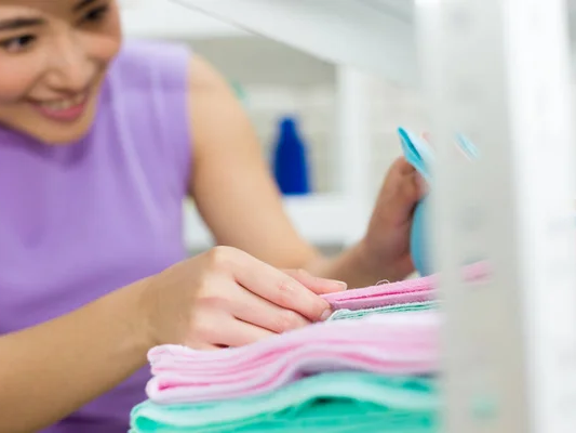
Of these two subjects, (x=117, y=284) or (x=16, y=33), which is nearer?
(x=16, y=33)

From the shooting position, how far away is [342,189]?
50.8 inches

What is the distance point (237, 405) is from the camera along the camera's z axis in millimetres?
328

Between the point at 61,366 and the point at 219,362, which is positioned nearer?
the point at 219,362

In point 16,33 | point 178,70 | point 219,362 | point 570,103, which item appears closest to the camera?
point 570,103

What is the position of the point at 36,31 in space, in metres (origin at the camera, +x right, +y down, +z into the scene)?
(-0.21, -0.15, 0.62)

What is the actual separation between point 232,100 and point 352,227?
385 mm

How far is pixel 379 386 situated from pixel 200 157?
630 mm

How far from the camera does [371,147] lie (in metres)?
1.33

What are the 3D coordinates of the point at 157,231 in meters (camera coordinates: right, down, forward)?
(-0.14, 0.02, 0.82)

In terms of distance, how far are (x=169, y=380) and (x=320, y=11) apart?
0.25 meters

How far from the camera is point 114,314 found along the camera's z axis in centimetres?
48

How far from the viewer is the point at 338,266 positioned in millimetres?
638

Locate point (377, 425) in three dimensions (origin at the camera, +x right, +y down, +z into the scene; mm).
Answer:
(36, 84, 301)

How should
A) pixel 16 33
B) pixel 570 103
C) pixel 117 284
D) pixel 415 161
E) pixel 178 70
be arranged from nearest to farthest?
1. pixel 570 103
2. pixel 415 161
3. pixel 16 33
4. pixel 117 284
5. pixel 178 70

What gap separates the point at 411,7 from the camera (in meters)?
0.44

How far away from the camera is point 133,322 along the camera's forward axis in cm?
47

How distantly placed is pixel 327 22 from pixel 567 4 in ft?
0.53

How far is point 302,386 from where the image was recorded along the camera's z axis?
31cm

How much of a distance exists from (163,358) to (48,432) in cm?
40

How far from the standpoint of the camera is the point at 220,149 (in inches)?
34.4

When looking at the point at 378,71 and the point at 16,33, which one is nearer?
the point at 378,71

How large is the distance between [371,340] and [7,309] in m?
0.53
